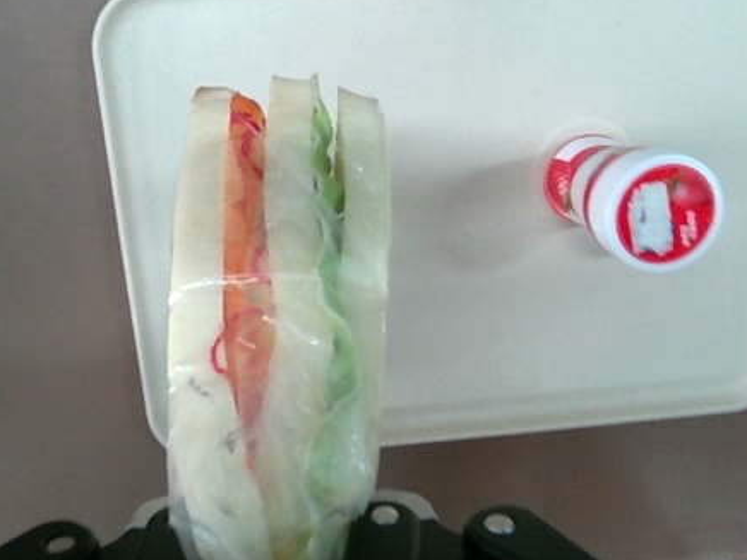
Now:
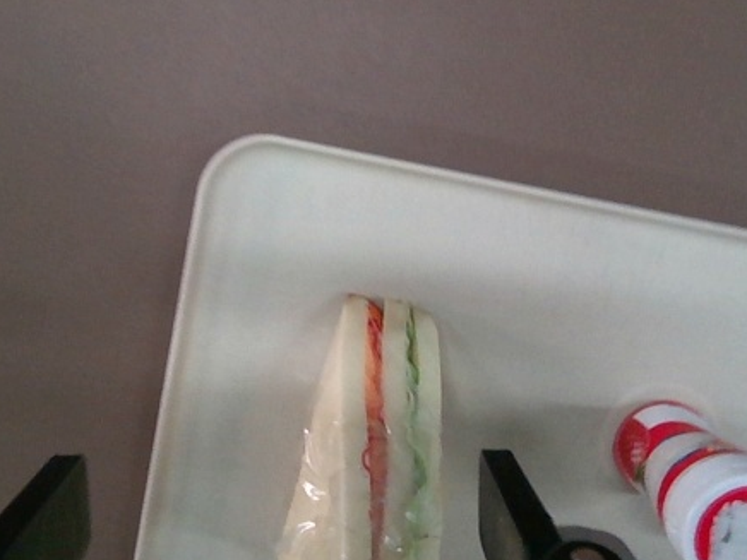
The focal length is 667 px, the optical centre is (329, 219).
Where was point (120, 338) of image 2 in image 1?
[69, 221]
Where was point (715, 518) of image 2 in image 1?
[629, 204]
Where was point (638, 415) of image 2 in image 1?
[558, 154]
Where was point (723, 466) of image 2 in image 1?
[627, 161]
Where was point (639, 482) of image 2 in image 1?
[570, 209]
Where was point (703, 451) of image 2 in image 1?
[611, 157]
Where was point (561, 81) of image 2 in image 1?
out of view
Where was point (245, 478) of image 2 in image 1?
hidden
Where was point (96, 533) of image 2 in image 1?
[107, 403]
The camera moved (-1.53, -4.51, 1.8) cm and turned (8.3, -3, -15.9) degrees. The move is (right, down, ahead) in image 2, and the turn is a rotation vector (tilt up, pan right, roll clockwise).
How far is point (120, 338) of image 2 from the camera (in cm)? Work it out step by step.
In image 1: (69, 221)
Lens distortion: small
With the camera's turn undone = (69, 221) rotated by (-8.3, 3, 15.9) degrees = (103, 250)
Parallax in y = 250 − 338 = -88 px
Pixels from centre = 250 − 219 = 31 px
Depth = (focal length × move down − pixels from centre × move ahead) ÷ parallax = (667 × (-4.51) − 31 × 1.8) ÷ (-88) = (-3008.17 − 55.8) ÷ (-88) = -3063.97 ÷ (-88) = 34.8 cm
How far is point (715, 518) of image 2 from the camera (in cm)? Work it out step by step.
In image 1: (629, 204)
Lens distortion: small
With the camera's turn undone = (629, 204) rotated by (-8.3, 3, 15.9) degrees = (656, 392)
Parallax in y = 392 − 518 = -126 px
Pixels from centre = 392 − 219 = 173 px
Depth = (focal length × move down − pixels from centre × move ahead) ÷ parallax = (667 × (-4.51) − 173 × 1.8) ÷ (-126) = (-3008.17 − 311.4) ÷ (-126) = -3319.57 ÷ (-126) = 26.3 cm
